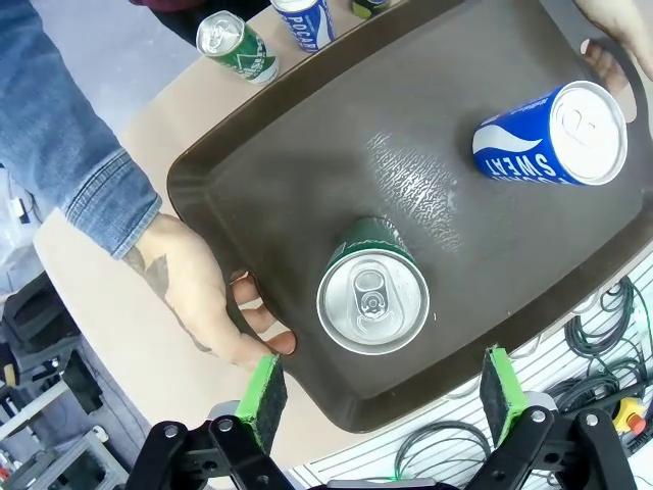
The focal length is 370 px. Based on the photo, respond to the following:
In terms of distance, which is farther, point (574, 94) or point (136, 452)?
point (136, 452)

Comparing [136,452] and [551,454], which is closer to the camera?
[551,454]

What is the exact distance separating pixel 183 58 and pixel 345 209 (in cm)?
139.1

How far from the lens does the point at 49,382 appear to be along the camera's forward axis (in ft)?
5.400

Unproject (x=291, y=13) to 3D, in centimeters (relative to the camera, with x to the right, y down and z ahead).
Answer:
(-3.3, -22.3, 30.1)

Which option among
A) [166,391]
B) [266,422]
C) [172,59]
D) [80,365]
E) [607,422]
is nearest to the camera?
[607,422]

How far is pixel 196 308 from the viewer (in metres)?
0.220

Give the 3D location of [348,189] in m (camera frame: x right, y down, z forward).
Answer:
(0.018, -0.048, 0.296)

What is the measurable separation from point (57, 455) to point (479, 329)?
105.39 inches

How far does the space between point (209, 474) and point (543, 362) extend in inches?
28.28

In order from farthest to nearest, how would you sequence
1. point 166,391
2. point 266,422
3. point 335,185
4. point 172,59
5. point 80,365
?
point 80,365 > point 172,59 > point 166,391 > point 335,185 > point 266,422

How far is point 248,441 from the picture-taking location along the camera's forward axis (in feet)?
0.300

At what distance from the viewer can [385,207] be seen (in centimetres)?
29.7

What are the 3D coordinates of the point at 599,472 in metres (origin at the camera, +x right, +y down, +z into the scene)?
(0.068, 0.055, 0.060)

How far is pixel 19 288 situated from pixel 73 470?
3.736 ft

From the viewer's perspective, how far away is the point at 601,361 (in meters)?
0.590

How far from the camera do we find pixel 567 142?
0.142 m

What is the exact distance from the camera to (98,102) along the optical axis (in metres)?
1.376

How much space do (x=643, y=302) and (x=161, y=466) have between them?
80.5 cm

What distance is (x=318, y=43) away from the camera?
386 mm

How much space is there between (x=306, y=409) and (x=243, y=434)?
1.544 feet

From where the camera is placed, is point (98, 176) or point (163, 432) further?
point (98, 176)

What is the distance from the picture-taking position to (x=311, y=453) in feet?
1.769
